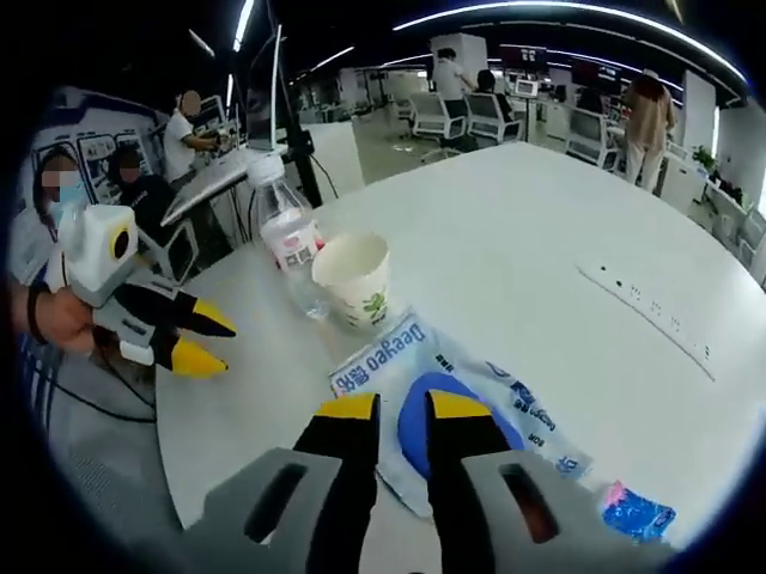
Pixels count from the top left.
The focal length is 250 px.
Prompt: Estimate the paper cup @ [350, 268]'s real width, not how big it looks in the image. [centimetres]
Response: 6.2 centimetres

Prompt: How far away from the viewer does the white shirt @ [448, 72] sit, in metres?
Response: 2.398 metres

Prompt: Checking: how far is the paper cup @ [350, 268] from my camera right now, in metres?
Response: 0.241 metres

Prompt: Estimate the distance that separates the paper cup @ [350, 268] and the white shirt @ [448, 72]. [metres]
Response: 3.477 metres

